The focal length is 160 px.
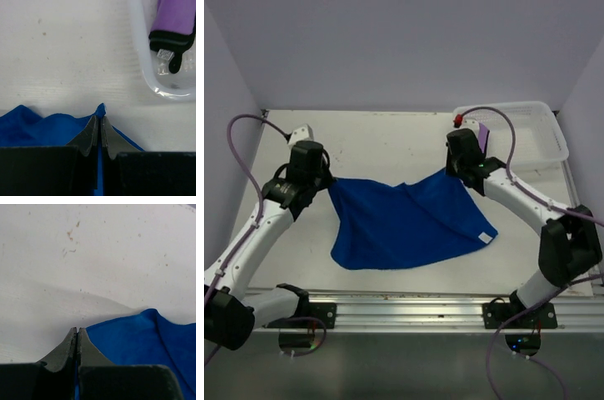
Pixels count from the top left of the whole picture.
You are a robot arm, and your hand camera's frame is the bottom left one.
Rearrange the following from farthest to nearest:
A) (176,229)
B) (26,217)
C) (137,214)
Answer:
(176,229) → (137,214) → (26,217)

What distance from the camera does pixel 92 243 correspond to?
0.374 m

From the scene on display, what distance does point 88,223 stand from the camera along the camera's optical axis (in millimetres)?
376

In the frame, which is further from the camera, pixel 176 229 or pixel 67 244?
pixel 176 229

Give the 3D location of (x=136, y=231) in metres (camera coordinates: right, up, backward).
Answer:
(0.099, 0.183, -0.418)

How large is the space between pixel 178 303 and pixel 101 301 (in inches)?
8.80

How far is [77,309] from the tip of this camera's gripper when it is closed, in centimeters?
20.4

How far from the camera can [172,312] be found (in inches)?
16.99

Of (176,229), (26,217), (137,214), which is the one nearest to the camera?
(26,217)

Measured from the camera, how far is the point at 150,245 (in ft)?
1.403

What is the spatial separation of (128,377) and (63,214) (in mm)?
399

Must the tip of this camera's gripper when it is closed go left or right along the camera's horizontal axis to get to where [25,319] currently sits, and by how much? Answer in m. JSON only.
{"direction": "left", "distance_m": 0.128}

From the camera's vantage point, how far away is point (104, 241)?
15.17 inches

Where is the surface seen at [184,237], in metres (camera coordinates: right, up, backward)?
(0.246, 0.183, -0.468)

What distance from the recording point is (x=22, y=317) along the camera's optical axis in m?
0.310

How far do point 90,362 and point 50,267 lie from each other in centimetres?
30.0

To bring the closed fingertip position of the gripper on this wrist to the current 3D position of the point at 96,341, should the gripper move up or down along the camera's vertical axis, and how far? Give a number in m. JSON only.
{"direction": "down", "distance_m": 0.060}

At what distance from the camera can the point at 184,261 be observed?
0.461 meters

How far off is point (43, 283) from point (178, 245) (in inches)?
15.06

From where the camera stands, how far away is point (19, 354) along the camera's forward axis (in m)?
0.302

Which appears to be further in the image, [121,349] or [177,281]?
[177,281]

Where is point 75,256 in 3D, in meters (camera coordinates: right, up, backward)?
(-0.052, 0.103, -0.358)

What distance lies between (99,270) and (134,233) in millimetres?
144

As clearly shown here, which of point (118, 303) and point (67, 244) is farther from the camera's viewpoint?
point (118, 303)

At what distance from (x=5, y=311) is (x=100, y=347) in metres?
0.208

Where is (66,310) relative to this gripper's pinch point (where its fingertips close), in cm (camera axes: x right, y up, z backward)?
(-5.0, 0.7, -19.3)

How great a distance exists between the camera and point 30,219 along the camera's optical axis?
13.10 inches
